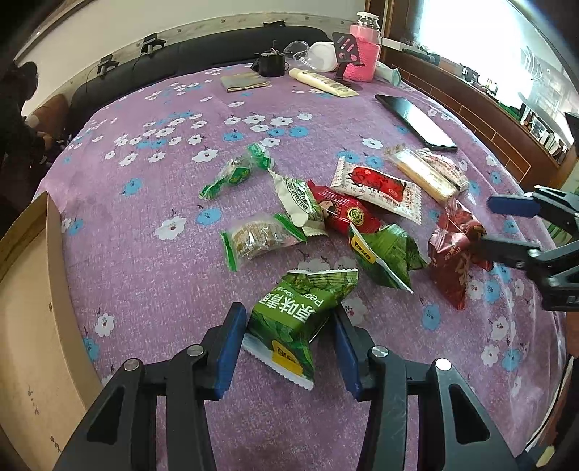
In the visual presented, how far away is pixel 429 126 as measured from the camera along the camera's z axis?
0.851 feet

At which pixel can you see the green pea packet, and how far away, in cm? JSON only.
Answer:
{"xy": [302, 312], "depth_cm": 9.5}

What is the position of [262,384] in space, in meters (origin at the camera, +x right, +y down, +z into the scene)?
(-0.013, 0.073, 0.104)

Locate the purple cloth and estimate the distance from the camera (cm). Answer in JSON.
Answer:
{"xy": [152, 261], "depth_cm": 14.2}

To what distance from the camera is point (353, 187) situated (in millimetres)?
143

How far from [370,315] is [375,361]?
0.060 meters

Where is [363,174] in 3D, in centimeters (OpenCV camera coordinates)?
(5.6, -5.4, 14.7)

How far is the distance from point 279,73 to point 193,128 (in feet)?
0.929

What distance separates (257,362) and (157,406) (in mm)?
70

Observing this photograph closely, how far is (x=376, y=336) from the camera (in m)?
0.119

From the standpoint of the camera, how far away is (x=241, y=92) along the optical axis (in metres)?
0.307

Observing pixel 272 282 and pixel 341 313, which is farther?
pixel 272 282

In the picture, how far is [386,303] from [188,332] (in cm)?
12.5

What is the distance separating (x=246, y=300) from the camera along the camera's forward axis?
0.430 feet

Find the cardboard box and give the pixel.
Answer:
(25, 319)

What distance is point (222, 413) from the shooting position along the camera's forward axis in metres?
0.093

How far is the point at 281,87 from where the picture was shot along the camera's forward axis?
32.2cm

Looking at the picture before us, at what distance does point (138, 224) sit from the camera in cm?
15.9

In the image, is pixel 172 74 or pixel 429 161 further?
pixel 172 74

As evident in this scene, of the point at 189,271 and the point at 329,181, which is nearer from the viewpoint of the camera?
the point at 189,271
